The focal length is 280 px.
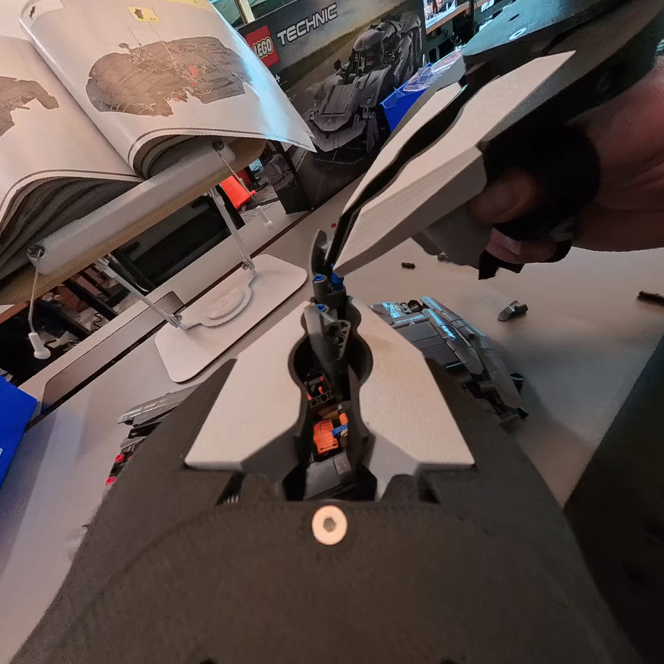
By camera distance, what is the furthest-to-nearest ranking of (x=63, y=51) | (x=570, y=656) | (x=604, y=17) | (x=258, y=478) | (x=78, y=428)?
1. (x=78, y=428)
2. (x=63, y=51)
3. (x=604, y=17)
4. (x=258, y=478)
5. (x=570, y=656)

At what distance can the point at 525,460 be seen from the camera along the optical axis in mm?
63

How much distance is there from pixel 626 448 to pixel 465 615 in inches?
6.64

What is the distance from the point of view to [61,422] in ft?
1.243

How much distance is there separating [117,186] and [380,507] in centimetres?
33.3

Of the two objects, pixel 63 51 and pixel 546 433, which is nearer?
pixel 546 433

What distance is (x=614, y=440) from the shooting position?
5.89 inches

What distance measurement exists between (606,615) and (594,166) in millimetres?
129

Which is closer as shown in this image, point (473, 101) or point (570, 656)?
point (570, 656)

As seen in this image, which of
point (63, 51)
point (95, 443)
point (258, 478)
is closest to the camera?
point (258, 478)

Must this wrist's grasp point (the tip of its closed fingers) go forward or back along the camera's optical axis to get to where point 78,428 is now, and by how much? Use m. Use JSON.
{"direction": "forward", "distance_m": 0.203}

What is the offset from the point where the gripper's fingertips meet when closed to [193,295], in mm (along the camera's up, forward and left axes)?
(50, 347, 249)

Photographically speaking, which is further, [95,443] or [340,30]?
[340,30]

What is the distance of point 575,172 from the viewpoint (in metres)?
0.101

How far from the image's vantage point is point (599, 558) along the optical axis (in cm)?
12.0

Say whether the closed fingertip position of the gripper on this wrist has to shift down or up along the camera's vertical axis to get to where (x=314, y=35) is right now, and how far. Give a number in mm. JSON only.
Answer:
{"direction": "up", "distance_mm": 447}

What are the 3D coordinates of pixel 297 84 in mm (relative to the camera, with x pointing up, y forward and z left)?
(399, 450, 55)

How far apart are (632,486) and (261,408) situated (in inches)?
6.99

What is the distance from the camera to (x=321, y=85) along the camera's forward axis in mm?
470

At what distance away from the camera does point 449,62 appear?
1.396 feet

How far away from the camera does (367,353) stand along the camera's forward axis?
0.318 feet

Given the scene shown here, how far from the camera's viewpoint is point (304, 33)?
0.426 metres

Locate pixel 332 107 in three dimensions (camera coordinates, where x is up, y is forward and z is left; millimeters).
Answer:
(399, 496, -2)

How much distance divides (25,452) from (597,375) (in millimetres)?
614

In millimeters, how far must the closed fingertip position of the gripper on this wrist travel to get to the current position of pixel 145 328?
460

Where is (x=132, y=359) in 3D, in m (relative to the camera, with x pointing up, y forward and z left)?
(-0.042, 0.421, 0.302)

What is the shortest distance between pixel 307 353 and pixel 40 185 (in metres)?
0.270
